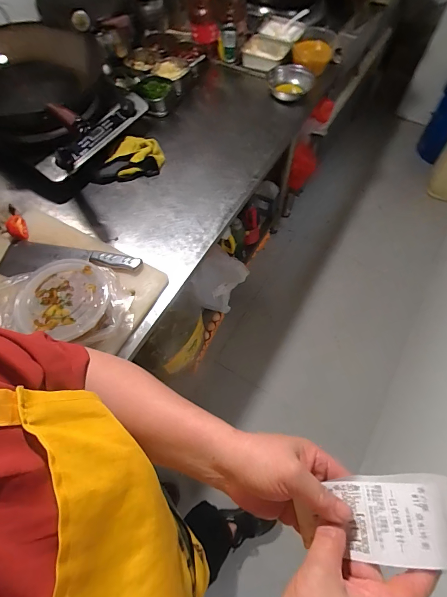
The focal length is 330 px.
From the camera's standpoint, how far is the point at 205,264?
1068 mm

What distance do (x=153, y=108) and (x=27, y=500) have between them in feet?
3.069

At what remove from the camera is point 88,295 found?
0.587 meters

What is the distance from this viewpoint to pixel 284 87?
98.4 cm

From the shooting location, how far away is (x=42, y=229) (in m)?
0.735

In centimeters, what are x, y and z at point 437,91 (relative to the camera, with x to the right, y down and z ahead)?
(138.1, -133.2, 210.0)

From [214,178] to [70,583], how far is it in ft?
2.598

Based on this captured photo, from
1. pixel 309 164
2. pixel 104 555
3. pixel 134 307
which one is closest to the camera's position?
pixel 104 555

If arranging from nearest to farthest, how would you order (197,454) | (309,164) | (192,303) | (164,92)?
1. (197,454)
2. (164,92)
3. (192,303)
4. (309,164)

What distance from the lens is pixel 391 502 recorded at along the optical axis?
0.861 ft

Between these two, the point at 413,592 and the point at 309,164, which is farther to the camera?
the point at 309,164

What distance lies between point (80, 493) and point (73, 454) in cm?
2.7

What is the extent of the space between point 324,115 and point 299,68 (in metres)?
0.314

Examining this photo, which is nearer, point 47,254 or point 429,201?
point 47,254

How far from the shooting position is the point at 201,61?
1004mm

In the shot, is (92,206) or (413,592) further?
(92,206)

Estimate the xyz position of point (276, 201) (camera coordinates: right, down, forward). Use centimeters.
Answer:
(24.1, -43.9, 147.8)

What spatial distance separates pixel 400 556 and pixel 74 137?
85.1 cm

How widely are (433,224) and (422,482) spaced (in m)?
1.909

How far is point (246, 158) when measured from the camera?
0.851 meters

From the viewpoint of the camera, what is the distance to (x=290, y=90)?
0.986 m

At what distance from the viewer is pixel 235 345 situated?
5.492ft

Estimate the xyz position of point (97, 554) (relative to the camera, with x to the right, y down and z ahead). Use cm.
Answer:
(-7.9, 15.9, 20.2)
